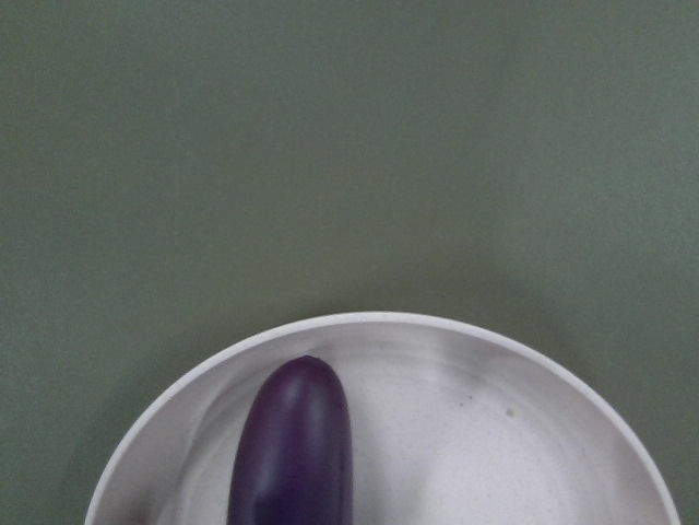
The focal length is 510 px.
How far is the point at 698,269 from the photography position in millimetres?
177

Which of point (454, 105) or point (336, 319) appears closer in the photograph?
point (336, 319)

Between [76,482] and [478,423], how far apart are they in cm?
15.5

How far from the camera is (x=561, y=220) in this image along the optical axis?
7.00 inches

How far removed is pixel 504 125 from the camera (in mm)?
176

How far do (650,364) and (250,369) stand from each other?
141 millimetres

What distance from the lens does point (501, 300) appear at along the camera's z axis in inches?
7.13

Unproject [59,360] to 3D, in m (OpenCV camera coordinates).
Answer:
(-0.109, 0.036, 0.191)

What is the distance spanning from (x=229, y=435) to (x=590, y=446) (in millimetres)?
124

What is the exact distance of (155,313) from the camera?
0.613ft

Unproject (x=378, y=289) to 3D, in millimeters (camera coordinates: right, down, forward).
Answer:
(10, 9, 182)

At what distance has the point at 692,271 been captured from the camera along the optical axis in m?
0.178

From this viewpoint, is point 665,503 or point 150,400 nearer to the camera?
point 665,503

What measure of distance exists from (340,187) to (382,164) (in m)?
0.017

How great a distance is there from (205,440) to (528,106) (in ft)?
0.532

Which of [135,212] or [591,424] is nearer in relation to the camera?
[591,424]

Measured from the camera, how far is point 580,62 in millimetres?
173

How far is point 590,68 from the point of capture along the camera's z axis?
0.173 meters

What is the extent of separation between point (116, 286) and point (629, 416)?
0.193 meters

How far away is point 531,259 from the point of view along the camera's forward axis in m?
0.179

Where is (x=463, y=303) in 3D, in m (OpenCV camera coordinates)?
(0.041, 0.014, 0.182)
